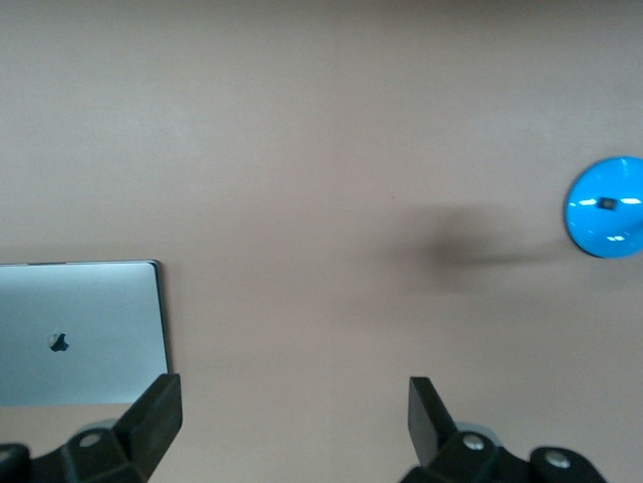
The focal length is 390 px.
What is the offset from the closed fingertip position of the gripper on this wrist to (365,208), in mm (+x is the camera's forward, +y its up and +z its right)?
(369, 107, 67)

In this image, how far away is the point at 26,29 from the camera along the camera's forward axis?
1.600 ft

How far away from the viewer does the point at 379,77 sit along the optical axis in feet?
1.659

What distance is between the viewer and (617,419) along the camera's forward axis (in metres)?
0.595

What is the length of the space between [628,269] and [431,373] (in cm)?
32.1

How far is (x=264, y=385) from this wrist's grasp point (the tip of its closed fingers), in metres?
0.443

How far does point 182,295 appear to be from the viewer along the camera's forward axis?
0.548 metres

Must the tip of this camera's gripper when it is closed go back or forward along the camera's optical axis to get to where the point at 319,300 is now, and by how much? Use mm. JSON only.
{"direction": "forward", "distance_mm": 389}

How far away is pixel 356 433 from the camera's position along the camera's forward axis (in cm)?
58.9

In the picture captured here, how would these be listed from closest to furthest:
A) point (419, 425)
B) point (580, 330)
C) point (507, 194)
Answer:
point (419, 425) → point (507, 194) → point (580, 330)

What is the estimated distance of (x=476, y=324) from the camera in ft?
1.851

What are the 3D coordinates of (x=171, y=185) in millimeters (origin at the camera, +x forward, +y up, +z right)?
(523, 77, -206)

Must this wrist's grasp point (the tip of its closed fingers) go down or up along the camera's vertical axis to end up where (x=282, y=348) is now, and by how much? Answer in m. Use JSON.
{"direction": "down", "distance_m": 0.093}

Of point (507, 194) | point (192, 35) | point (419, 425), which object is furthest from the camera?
point (507, 194)

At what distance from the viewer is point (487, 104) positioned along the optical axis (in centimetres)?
51.4

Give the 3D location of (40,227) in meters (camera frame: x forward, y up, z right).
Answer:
(0.529, 0.021, -0.389)

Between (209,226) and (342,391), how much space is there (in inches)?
12.14

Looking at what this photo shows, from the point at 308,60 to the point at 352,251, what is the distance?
0.842 feet

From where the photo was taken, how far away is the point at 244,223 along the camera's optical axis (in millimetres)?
533

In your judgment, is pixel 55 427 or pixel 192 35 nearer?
pixel 192 35

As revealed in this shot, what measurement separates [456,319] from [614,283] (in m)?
0.235

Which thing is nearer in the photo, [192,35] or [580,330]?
[192,35]

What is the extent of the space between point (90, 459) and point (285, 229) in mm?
445

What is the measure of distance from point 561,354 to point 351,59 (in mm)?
520

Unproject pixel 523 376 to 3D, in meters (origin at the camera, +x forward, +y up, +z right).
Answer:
(0.580, -0.201, 0.301)

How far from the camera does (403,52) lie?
0.501m
